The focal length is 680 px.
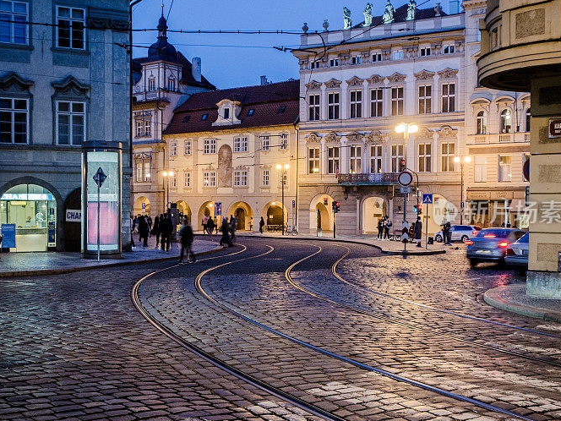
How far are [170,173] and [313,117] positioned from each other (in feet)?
54.2

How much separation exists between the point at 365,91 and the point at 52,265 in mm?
40434

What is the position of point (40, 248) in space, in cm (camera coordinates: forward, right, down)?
(2829, -997, 156)

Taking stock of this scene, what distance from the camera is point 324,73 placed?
58911 millimetres

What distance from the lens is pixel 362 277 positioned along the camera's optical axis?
757 inches

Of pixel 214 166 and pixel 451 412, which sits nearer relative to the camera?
pixel 451 412

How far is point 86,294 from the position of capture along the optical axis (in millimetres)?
14430

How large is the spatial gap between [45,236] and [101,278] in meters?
11.4

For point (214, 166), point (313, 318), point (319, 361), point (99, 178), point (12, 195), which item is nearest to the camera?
point (319, 361)

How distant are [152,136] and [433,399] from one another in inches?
2604

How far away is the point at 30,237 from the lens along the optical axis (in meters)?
28.2

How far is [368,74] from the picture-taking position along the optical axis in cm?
5671

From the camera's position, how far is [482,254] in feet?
78.7

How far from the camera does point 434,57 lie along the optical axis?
53922 mm

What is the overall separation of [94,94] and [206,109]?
39.5 m

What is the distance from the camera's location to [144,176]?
236 ft

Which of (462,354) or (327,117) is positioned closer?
(462,354)

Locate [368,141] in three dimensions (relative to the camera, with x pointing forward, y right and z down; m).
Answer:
(56.93, 7.37, -5.75)

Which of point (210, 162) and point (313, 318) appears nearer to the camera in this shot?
point (313, 318)

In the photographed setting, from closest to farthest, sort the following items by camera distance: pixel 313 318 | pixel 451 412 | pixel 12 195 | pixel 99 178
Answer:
pixel 451 412, pixel 313 318, pixel 99 178, pixel 12 195

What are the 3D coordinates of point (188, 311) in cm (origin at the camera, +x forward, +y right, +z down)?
(1196, -161, 177)

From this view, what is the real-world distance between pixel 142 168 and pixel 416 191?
31.1m

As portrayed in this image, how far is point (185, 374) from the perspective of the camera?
7.34 meters
